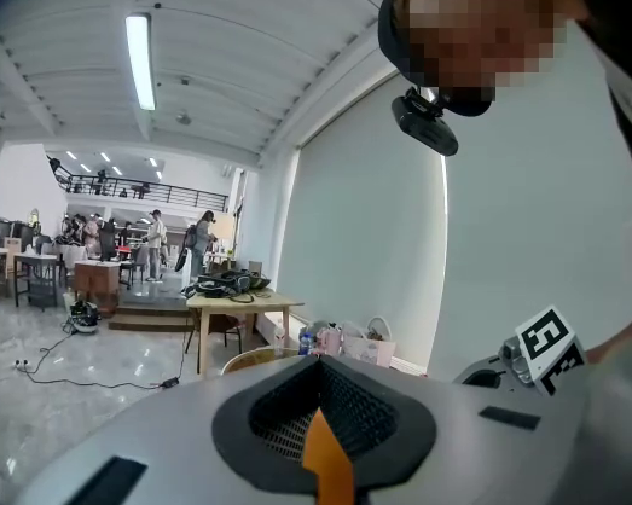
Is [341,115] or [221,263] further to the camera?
[221,263]

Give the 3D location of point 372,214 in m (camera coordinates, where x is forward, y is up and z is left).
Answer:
(1.123, 0.244, -0.358)

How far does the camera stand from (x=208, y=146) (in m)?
2.412

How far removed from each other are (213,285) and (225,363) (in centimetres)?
84.1

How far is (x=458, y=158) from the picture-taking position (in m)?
0.691

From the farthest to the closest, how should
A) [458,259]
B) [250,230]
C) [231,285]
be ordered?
1. [250,230]
2. [231,285]
3. [458,259]

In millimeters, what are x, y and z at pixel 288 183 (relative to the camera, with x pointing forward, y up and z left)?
(2112, 832, 330)

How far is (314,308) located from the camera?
1502 millimetres

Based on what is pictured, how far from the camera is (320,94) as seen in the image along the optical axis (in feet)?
4.744

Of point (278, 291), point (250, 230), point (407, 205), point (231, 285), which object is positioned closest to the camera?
point (407, 205)

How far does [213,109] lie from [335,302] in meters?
2.596

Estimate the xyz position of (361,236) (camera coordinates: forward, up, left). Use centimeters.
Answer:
(117.9, 10.9, -30.1)

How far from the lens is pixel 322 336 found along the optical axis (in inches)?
43.08

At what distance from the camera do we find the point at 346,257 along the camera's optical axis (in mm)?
1275

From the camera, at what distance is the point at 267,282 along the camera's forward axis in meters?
1.730

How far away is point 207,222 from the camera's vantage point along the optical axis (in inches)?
110.57

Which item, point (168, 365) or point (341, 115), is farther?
point (341, 115)

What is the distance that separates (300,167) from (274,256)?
1.081m

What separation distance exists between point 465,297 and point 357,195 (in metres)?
0.924

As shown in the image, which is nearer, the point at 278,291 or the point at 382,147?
the point at 382,147

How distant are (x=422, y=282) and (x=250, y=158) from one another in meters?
3.037

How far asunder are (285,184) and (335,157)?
30.89 inches

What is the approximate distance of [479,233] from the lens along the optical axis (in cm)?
60.8
